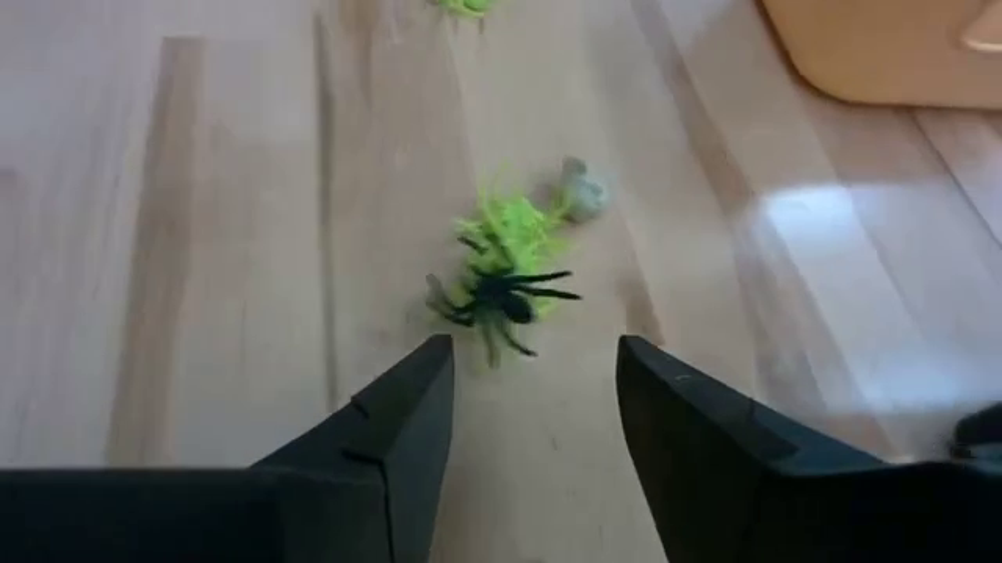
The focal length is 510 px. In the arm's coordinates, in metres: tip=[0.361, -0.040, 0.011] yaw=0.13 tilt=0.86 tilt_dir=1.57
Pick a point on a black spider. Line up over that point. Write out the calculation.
Black spider: pixel (498, 305)
Where the gripper would land: (529, 386)
Error right in the image ≈ -0.008 m
Error up in the image ≈ 0.020 m
Image right, in the arm's axes = (cos(yaw), sin(yaw)) = (cos(0.13), sin(0.13)) = (0.992, 0.130)
Image up, in the arm's axes = (-sin(yaw), cos(yaw)) = (-0.130, 0.992)
Move = error right × image right + error up × image up = -0.008 × (0.992, 0.130) + 0.020 × (-0.130, 0.992) = (-0.011, 0.019) m
Goal = tip + move = (0.361, -0.040) + (-0.011, 0.019) = (0.350, -0.021) m
Distance to move = √((-0.011)² + 0.019²) = 0.022 m
Lined up before moving (within 0.02 m)? 0.022 ≥ 0.02, so no
